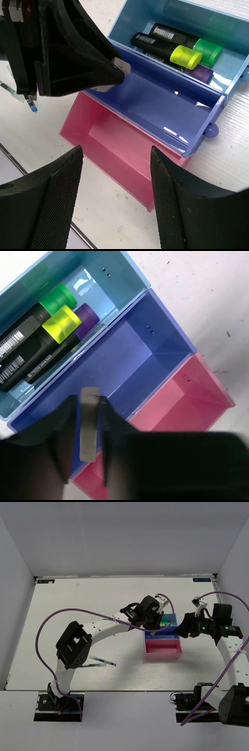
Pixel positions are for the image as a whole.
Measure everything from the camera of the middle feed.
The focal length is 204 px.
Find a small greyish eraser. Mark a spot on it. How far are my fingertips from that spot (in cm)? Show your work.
Where the fingertips would meet: pixel (87, 400), depth: about 14.9 cm
Small greyish eraser: pixel (90, 425), depth: about 13.4 cm
Forward = object depth - fingertip depth = 13.4 - 14.9 = -1.5 cm
Right of the fingertips: about 0.2 cm
Down from the fingertips: about 1.5 cm
Straight-line distance = sqrt(forward^2 + right^2 + down^2) = sqrt((-1.5)^2 + 0.2^2 + 1.5^2) = 2.1 cm
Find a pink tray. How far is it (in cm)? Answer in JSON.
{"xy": [192, 401], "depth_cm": 25.8}
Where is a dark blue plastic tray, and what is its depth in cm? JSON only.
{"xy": [140, 355], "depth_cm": 25.5}
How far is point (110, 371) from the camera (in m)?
0.25
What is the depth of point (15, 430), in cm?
8.3
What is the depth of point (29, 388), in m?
0.23
